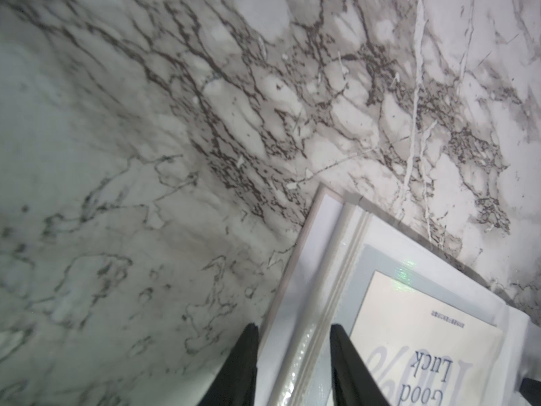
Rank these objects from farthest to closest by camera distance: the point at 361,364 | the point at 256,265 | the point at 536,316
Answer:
the point at 536,316
the point at 256,265
the point at 361,364

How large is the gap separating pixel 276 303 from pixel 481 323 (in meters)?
0.173

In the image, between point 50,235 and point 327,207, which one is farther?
point 327,207

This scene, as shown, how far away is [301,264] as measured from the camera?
99mm

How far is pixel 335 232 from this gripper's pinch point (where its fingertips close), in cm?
4.6

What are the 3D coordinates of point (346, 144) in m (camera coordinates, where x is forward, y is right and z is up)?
(0.106, 0.037, 0.026)

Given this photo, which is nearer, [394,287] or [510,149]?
[394,287]

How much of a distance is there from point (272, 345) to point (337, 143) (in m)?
0.088

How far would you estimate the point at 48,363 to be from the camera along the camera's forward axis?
69 millimetres

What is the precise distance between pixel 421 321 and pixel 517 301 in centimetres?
16.4

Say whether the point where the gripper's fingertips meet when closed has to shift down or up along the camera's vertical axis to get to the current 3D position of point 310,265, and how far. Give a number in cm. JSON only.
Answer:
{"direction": "up", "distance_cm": 2.6}

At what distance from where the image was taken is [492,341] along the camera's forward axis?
164 mm

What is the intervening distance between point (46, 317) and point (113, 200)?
3.5 cm

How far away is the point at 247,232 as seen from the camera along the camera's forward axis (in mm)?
90

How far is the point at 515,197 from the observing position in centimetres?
17.8

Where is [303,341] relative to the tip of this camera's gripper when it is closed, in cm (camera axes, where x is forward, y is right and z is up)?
(0.6, 0.6, -0.6)

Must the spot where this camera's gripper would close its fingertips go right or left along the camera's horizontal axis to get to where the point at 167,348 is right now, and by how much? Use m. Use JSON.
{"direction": "left", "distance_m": 0.044}

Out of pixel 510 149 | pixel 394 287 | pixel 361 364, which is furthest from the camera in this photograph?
pixel 510 149

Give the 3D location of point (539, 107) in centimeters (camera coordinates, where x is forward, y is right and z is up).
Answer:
(18.3, 24.2, 8.1)

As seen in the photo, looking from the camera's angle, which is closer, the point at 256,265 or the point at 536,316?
the point at 256,265

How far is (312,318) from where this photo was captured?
100mm

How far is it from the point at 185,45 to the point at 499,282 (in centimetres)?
27.0

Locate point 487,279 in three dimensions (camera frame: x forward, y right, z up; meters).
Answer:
(0.168, 0.177, -0.059)

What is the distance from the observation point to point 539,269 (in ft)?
0.691

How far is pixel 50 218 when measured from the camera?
6.9 centimetres

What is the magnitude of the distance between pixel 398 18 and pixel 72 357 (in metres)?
0.186

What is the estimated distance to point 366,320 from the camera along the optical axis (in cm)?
10.9
